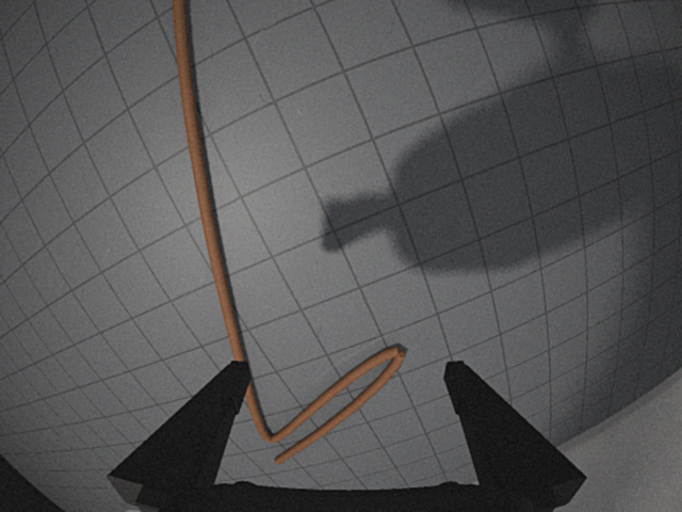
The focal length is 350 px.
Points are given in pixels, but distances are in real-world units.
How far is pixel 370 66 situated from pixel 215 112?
0.079 meters

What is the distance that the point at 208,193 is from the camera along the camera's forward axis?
17.0 cm

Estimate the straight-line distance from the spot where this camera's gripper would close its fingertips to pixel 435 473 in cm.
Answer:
24.4

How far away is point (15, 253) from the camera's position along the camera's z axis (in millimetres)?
181

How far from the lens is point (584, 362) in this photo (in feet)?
0.764

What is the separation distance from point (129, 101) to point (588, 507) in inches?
24.26

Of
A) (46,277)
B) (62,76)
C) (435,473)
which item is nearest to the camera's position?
(62,76)

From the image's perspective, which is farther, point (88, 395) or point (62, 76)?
point (88, 395)

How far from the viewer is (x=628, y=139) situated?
0.540 feet

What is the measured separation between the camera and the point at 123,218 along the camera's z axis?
0.177 m

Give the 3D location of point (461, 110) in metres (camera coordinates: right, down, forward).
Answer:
(0.061, -0.073, 0.161)

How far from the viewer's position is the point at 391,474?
27.3 cm

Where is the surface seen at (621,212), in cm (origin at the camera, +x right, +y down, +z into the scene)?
(18.8, -2.9, 18.4)

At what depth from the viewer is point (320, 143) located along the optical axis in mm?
167

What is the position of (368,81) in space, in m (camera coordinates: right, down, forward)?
(0.013, -0.083, 0.155)

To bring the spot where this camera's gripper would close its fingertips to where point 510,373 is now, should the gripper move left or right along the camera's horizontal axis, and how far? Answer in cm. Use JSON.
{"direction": "right", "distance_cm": 12.3}

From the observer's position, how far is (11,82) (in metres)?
0.136

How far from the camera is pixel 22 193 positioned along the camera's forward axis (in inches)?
6.52

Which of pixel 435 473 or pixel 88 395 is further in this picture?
pixel 435 473

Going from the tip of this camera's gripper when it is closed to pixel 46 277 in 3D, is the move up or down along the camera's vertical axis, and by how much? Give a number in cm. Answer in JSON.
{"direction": "up", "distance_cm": 2.4}

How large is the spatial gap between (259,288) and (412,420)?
153 millimetres

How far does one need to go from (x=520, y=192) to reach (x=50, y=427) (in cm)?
47.1

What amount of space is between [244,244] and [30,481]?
23.32 inches

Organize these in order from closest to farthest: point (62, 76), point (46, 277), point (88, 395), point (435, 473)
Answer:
point (62, 76)
point (46, 277)
point (88, 395)
point (435, 473)

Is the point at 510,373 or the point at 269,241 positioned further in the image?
the point at 510,373

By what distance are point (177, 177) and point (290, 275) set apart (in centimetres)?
8.2

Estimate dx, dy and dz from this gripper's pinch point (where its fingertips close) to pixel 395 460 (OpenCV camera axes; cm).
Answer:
(4.4, 13.4, 15.0)
